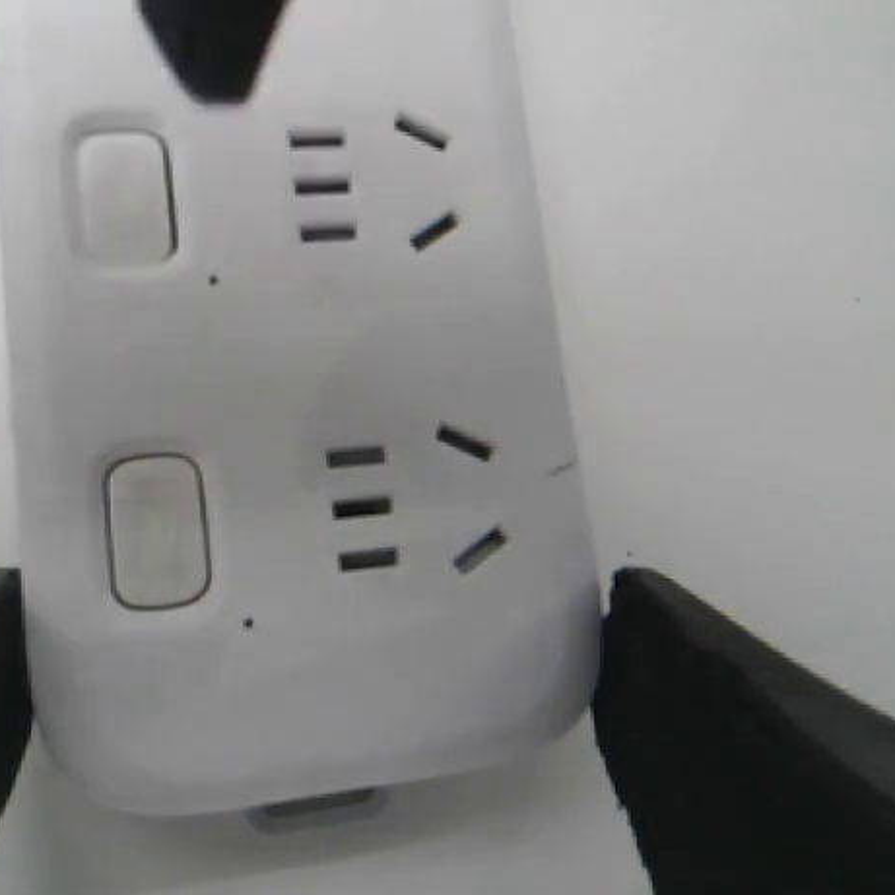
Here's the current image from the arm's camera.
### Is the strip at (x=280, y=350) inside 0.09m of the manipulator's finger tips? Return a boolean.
true

